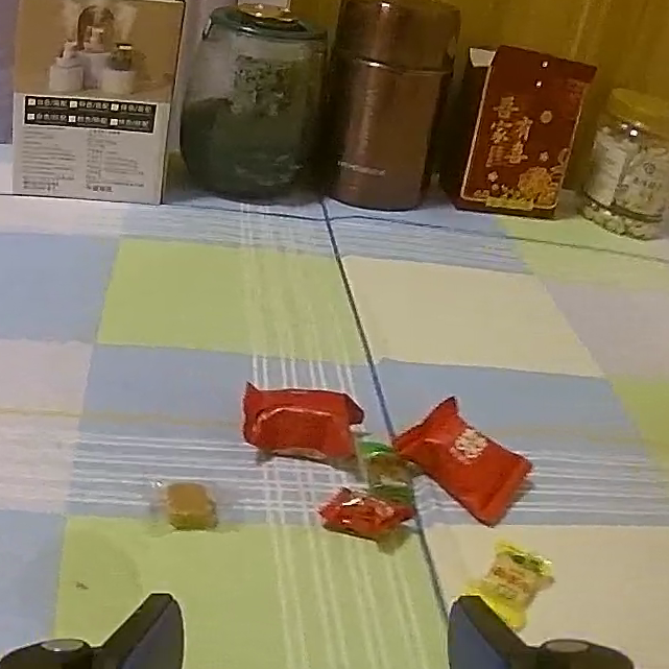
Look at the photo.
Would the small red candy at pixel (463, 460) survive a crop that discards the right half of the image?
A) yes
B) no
B) no
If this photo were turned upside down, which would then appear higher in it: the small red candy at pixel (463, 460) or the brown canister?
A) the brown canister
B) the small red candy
B) the small red candy
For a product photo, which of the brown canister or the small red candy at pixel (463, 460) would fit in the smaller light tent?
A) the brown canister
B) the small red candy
B) the small red candy
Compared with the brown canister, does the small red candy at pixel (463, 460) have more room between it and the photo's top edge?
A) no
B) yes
B) yes
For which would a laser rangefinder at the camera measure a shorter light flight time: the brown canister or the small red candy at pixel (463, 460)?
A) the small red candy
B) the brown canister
A) the small red candy
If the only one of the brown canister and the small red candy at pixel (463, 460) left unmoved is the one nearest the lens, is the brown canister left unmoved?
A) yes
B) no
B) no
